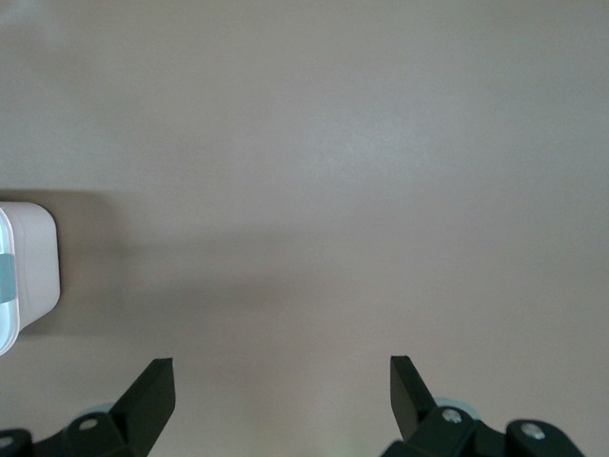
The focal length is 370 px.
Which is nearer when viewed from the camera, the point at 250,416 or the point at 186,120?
the point at 186,120

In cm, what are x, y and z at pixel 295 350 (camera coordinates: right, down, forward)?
(-2.0, 21.7, 66.1)

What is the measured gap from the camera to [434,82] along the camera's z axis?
601 mm

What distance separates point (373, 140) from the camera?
613 millimetres

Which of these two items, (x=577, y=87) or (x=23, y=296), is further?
(x=577, y=87)

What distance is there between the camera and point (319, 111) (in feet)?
1.992

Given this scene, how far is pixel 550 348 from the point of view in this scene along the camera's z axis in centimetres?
66.0

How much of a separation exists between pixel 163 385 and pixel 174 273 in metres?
0.534

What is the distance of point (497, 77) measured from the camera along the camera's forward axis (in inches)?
23.61

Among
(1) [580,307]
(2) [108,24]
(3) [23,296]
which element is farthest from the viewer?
(1) [580,307]

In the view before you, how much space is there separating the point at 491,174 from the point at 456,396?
40.5cm

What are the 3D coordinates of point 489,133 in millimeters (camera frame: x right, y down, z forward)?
(306, -161, 611)

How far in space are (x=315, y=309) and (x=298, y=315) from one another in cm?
3.2

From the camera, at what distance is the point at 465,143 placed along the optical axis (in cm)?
61.4

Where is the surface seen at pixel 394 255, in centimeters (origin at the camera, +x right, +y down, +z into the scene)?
(15.2, 4.4, 63.8)

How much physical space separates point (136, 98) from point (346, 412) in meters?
0.662

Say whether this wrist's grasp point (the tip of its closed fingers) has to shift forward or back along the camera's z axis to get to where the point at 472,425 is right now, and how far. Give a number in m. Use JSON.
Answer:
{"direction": "back", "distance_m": 0.066}

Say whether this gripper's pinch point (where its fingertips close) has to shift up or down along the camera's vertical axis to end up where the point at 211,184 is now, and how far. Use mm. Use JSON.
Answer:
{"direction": "up", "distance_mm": 137}

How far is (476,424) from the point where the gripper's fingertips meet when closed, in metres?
0.085

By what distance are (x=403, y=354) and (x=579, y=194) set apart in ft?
1.342

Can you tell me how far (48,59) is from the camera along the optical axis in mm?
595

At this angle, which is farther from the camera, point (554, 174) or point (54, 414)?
point (54, 414)

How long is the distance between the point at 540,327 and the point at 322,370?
401mm

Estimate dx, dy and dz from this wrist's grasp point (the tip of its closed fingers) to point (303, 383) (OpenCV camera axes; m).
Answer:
(0.004, 0.219, 0.505)

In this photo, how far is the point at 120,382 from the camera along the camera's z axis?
0.667 meters

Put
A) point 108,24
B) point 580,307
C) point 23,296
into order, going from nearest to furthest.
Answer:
1. point 23,296
2. point 108,24
3. point 580,307

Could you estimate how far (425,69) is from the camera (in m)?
0.598
